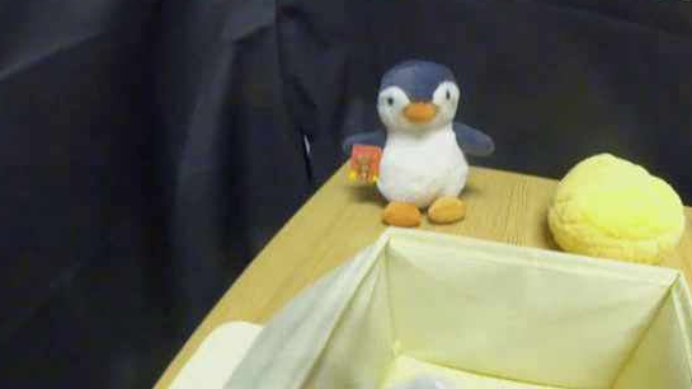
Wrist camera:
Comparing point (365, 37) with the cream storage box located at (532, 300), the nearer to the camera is the cream storage box located at (532, 300).
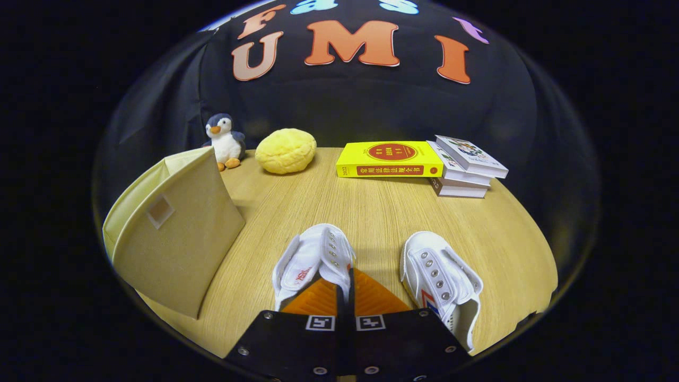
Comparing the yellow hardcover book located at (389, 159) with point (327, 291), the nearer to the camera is point (327, 291).
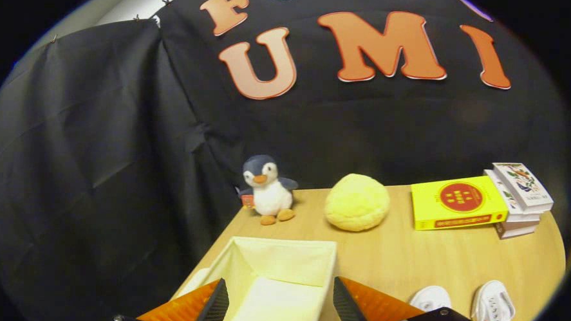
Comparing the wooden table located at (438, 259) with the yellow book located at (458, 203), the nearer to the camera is the wooden table.
